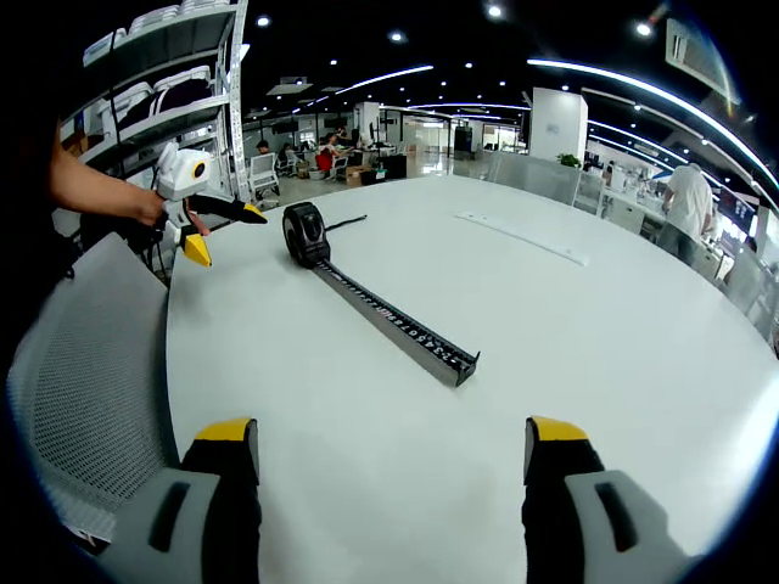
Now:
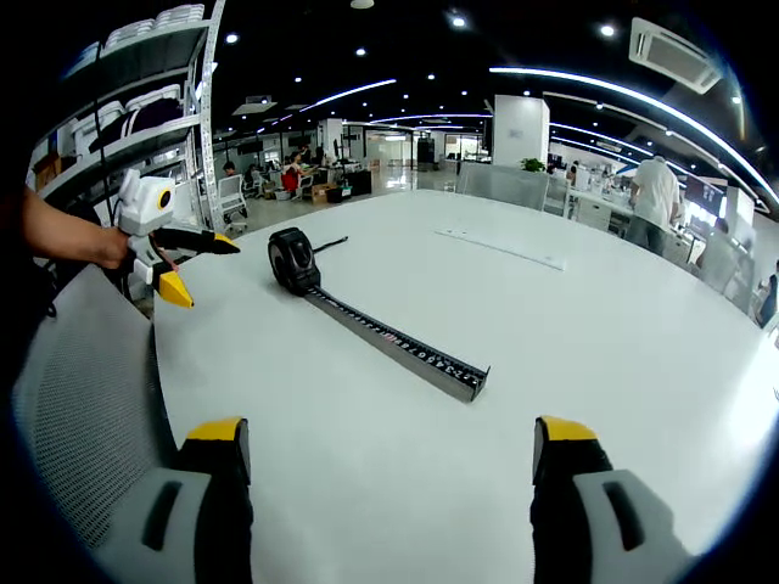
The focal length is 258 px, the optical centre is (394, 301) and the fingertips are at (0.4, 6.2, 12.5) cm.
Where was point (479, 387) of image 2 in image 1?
[466, 372]
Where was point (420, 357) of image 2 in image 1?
[411, 335]
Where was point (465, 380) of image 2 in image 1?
[452, 363]
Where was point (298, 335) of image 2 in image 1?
[300, 304]
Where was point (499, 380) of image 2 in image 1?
[493, 368]
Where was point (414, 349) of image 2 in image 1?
[406, 327]
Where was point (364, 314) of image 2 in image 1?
[365, 289]
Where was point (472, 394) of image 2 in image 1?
[458, 379]
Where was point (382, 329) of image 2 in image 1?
[379, 304]
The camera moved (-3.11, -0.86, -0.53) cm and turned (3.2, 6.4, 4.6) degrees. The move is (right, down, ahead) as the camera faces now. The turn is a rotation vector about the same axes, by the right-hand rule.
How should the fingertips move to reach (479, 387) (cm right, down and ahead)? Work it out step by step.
In image 1: (466, 372)
Lens distortion: too large to triangulate
Estimated depth ≈ 19.9 cm
Right of the camera ≈ 7.1 cm
Down from the camera ≈ 7.2 cm
From the fingertips = (right, down, depth) - fingertips = (7.1, 7.2, 19.9) - (0.4, 6.2, 12.5) = (6.7, 1.0, 7.4) cm
Is that point where the fingertips would close? no
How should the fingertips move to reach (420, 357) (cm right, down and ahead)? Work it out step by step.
In image 1: (411, 335)
Lens distortion: small
Without the rotation = (411, 335) rotated by (-3.2, -6.4, -4.6) degrees = (385, 349)
Parallax in x = 385 - 420 = -35 px
Pixels from centre = 385 - 394 = -9 px
Depth = (focal length × move right - pixels from centre × move ahead) / parallax = (258 × (-3.11) - (-9) × (-0.53)) / (-35) = (-802.38 - 4.77) / (-35) = -807.15 / (-35) = 23.1 cm
Right of the camera = (x - centre x) × depth / focal length = (420 - 394) × 23.1 / 258 = 2.3 cm
Down from the camera = (y - centre y) × depth / focal length = (357 - 301) × 23.1 / 258 = 5.0 cm
From the fingertips = (right, down, depth) - fingertips = (2.3, 5.0, 23.1) - (0.4, 6.2, 12.5) = (1.9, -1.2, 10.6) cm
Is that point where the fingertips would close? no
